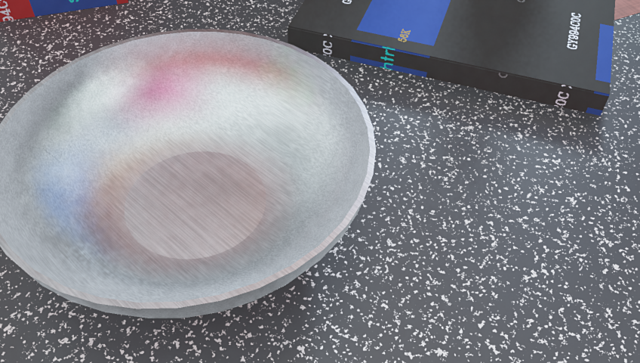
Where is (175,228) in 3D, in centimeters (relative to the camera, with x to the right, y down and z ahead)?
(-7.9, 2.6, 35.0)

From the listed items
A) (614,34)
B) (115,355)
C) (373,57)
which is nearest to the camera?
(115,355)

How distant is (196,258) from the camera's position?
0.337 meters

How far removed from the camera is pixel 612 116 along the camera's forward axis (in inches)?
16.60

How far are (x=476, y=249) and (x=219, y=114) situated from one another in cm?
17.6

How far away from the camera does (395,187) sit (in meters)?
0.378

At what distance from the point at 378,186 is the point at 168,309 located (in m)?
0.157

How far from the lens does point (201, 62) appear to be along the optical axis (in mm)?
401

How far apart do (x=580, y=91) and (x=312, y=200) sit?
0.194m

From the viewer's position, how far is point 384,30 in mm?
452

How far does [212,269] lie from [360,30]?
0.211m

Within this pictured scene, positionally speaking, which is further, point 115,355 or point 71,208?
point 71,208

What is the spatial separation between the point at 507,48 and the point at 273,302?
0.803ft

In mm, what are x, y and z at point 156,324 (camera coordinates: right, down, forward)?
(-80, 70, 315)

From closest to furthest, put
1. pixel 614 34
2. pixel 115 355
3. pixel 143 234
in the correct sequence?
pixel 115 355, pixel 143 234, pixel 614 34

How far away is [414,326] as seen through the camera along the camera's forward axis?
0.317m

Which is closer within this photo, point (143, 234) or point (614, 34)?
point (143, 234)

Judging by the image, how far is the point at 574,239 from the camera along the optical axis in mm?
354

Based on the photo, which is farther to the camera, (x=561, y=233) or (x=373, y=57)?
(x=373, y=57)

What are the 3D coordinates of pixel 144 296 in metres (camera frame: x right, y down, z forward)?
(-0.084, 0.055, 0.308)

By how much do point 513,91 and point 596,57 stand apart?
62 mm

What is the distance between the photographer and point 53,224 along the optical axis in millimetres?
333

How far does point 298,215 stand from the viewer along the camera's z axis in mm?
352
